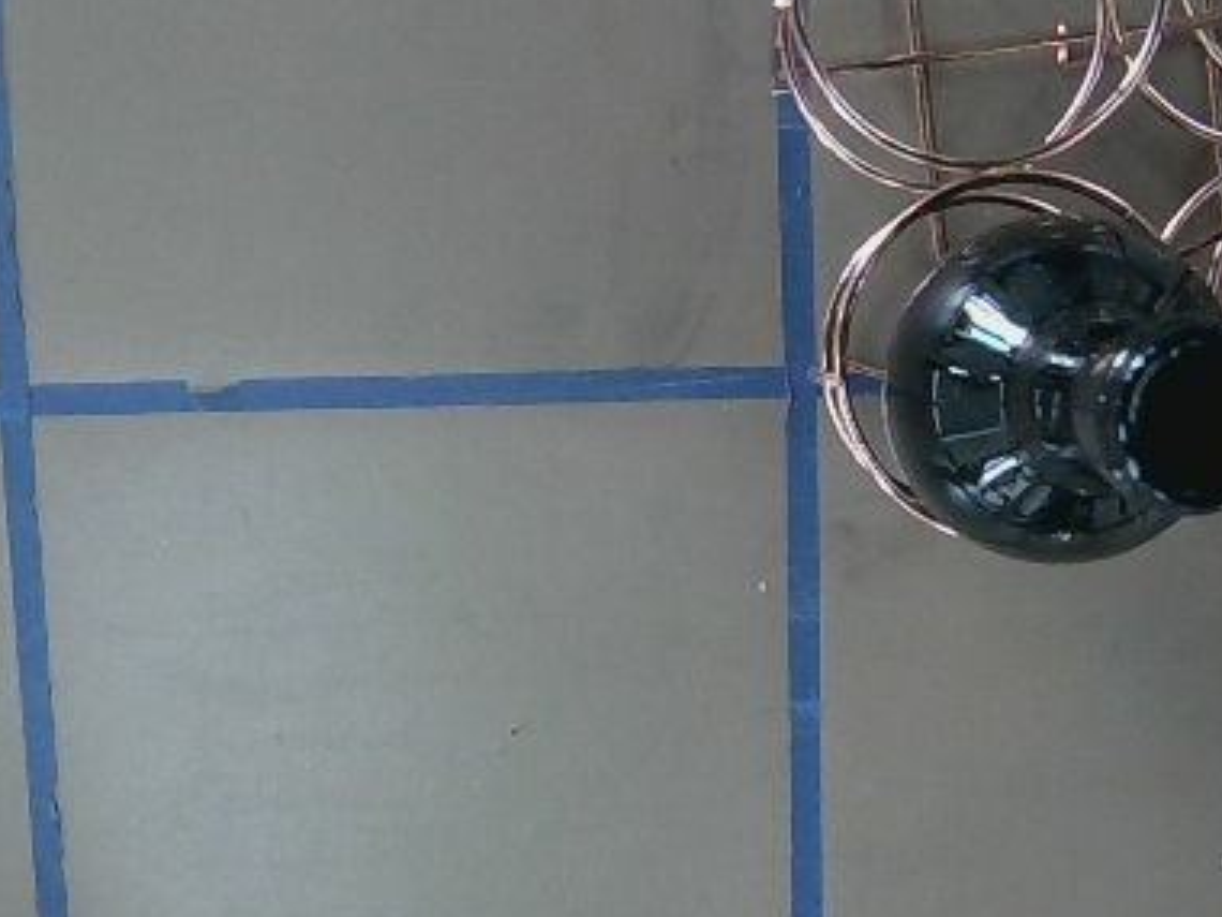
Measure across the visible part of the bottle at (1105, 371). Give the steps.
Actual size ≈ 6.9 cm
Edge pixels: (956, 526), (1197, 276)
Size in pixels = √((1197 - 956)² + (526 - 276)²) = 347 px
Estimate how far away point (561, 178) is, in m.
0.453
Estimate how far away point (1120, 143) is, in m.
0.451
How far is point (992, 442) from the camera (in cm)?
28.4
